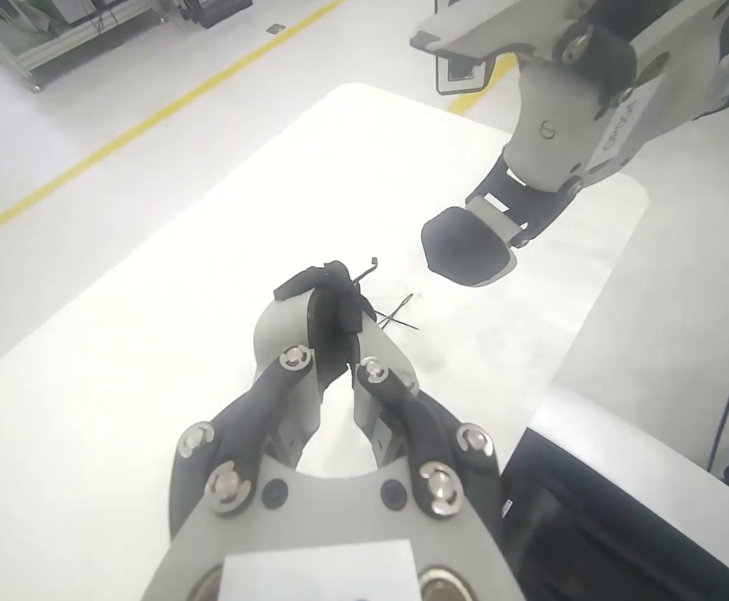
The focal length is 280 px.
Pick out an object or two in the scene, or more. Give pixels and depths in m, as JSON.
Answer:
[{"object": "white label", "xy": [318, 587], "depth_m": 0.047}]

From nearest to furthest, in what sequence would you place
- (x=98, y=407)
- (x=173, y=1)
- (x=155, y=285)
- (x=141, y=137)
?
(x=98, y=407)
(x=155, y=285)
(x=141, y=137)
(x=173, y=1)

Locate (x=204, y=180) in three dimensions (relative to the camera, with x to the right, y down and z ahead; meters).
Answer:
(-0.887, -0.658, 1.434)

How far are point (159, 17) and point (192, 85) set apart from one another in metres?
1.10

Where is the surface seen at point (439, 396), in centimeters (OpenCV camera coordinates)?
(8.4, 11.2, 33.5)

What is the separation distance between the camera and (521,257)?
410 millimetres

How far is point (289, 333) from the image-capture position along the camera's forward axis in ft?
0.33

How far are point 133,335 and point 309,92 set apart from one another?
1905 mm

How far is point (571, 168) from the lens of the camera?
14.0 cm

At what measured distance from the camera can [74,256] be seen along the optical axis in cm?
127.2

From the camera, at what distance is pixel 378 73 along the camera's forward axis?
5.770ft

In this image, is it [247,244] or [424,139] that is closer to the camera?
[247,244]

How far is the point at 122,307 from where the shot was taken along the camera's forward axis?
14.90 inches

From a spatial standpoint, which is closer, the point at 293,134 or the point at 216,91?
the point at 293,134

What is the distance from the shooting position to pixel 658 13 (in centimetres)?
10.5

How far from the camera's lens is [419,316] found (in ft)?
1.24

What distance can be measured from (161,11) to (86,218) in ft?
6.80

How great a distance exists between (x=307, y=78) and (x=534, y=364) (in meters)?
2.14
